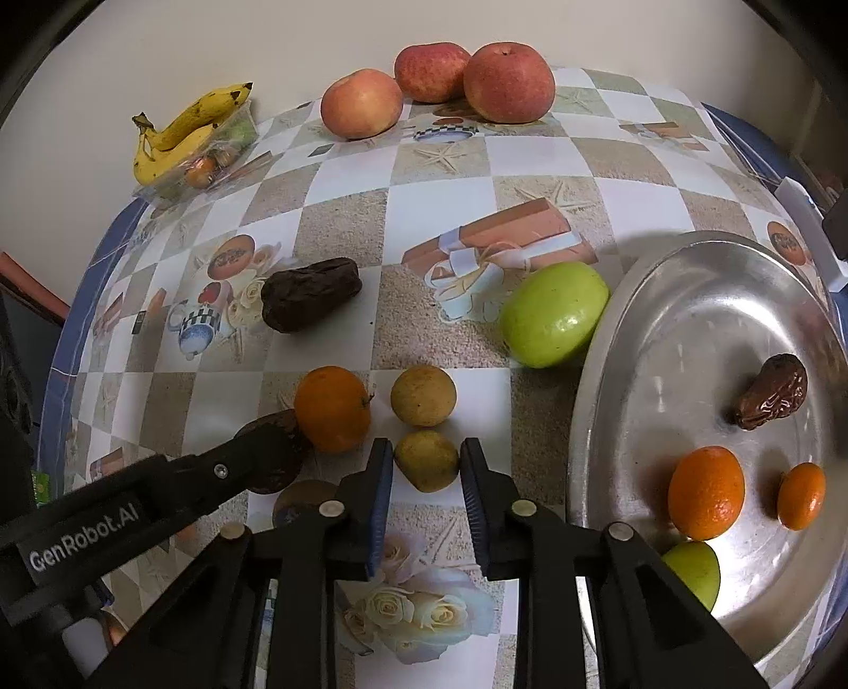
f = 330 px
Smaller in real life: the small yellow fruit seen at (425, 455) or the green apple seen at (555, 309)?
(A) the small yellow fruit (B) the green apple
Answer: A
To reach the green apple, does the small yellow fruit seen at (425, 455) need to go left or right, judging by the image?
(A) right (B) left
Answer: A
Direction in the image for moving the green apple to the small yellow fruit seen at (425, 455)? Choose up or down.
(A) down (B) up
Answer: A
